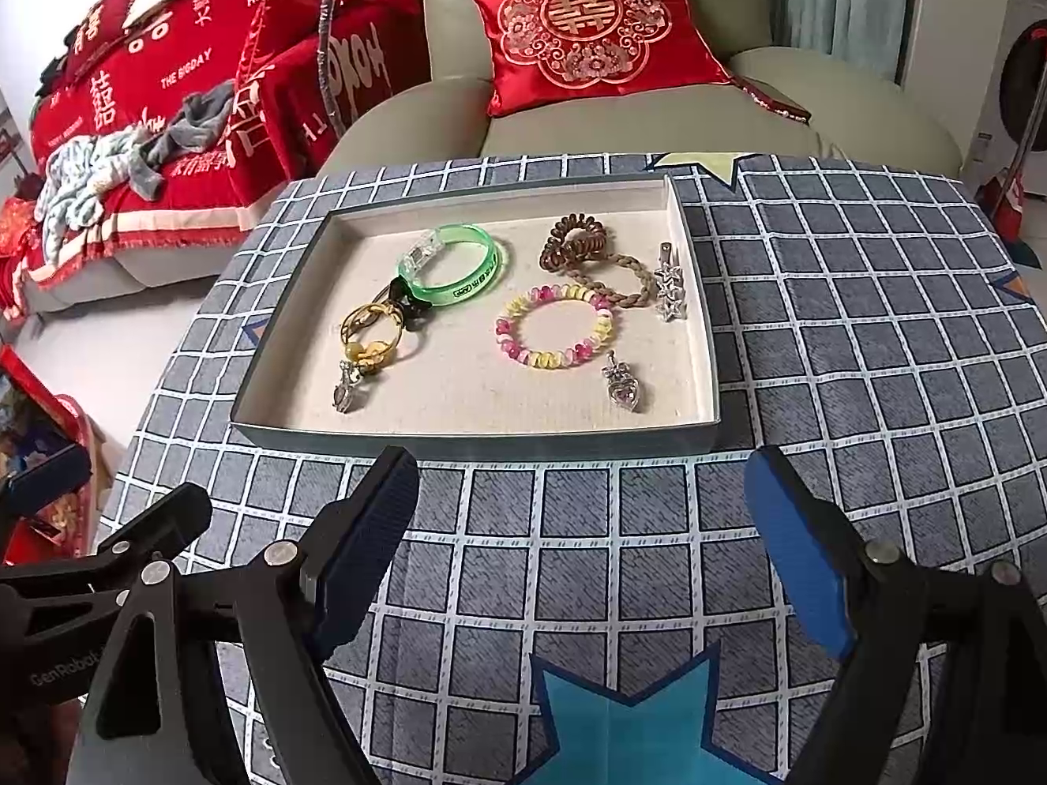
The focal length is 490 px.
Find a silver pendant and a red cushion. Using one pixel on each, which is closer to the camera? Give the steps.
Silver pendant: pixel (624, 390), depth ≈ 27.0 cm
Red cushion: pixel (598, 23), depth ≈ 72.8 cm
Compare the depths: 27.0 < 72.8
Closer: silver pendant
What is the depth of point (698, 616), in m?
0.19
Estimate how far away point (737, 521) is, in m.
0.22
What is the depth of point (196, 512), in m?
0.12
